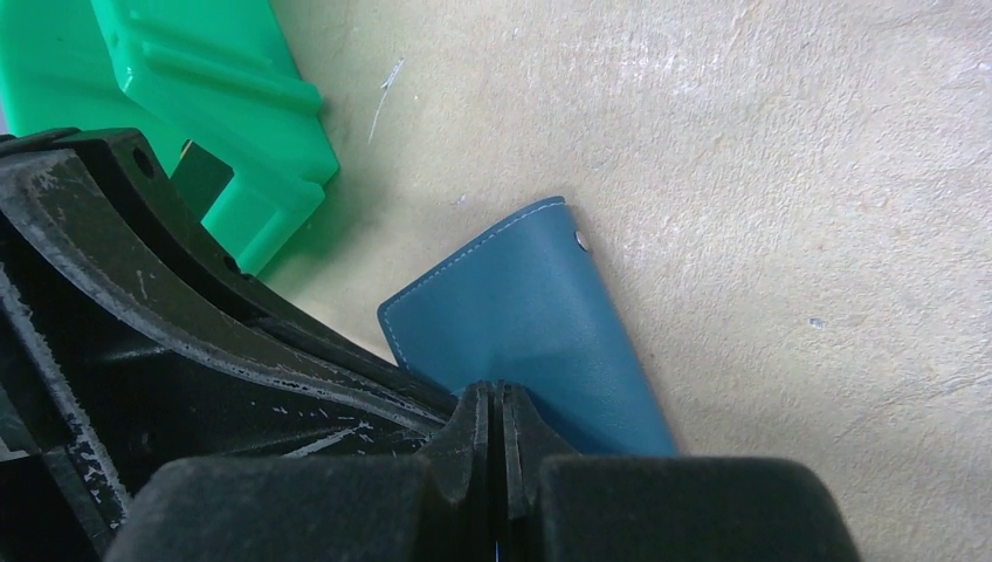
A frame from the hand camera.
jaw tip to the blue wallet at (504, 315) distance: 0.7 in
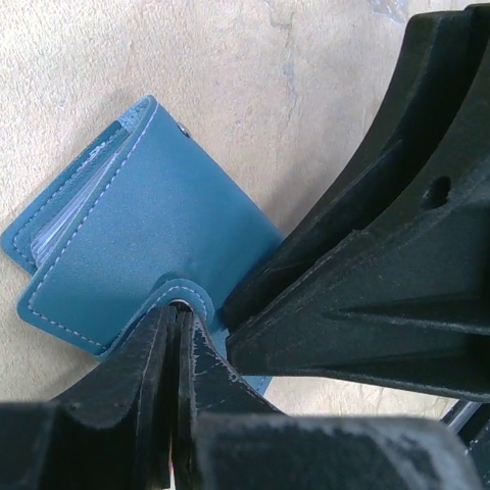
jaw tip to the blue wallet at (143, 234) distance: 1.2 in
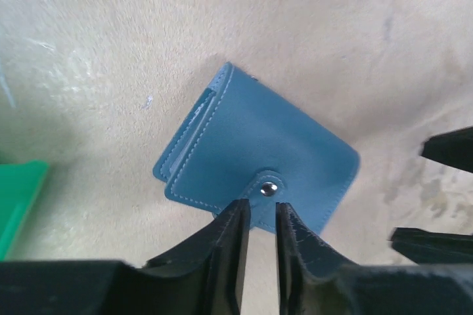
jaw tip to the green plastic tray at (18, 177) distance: 4.0 in
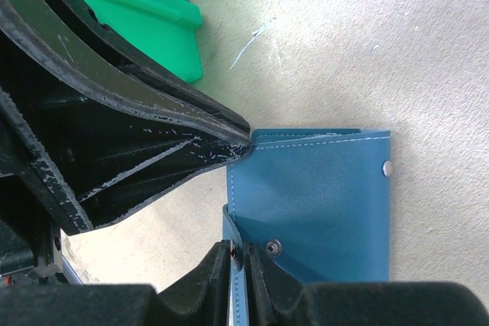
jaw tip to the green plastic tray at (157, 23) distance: 4.5 in
